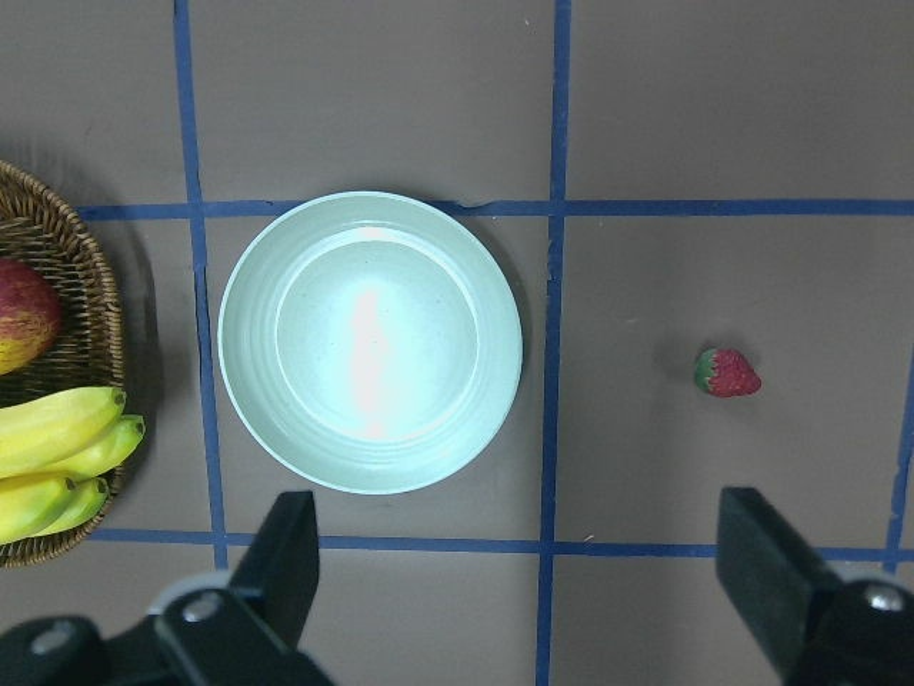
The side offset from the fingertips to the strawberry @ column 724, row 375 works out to 5.6 in to the right.
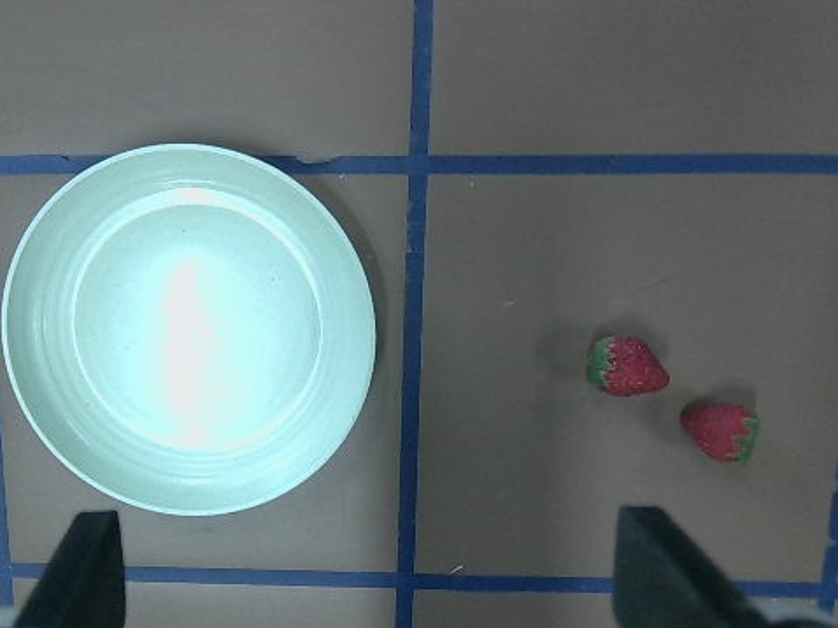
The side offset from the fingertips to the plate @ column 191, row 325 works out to 3.2 in to the left.
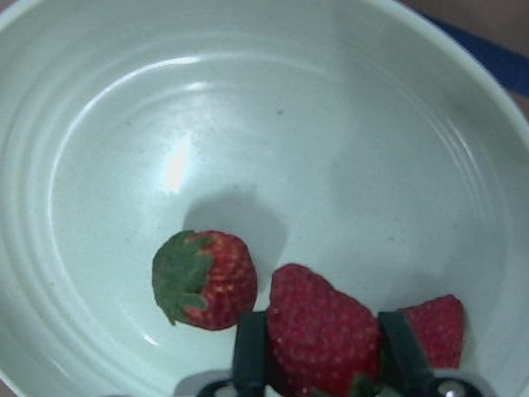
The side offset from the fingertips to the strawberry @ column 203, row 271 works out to 1.4 in to the left.
